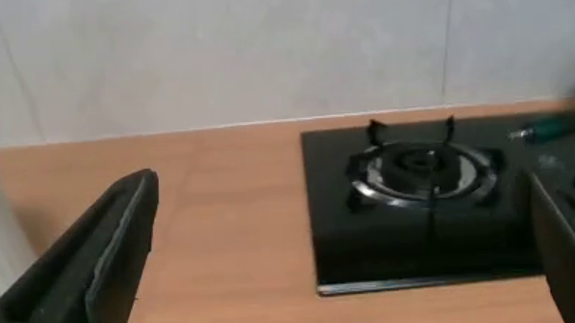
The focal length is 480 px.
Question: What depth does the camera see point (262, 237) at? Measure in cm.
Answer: about 62 cm

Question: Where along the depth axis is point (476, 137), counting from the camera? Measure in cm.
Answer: about 83 cm

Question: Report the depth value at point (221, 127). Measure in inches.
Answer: about 39 in

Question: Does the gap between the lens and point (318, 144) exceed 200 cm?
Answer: nope

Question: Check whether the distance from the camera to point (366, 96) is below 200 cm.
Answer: yep

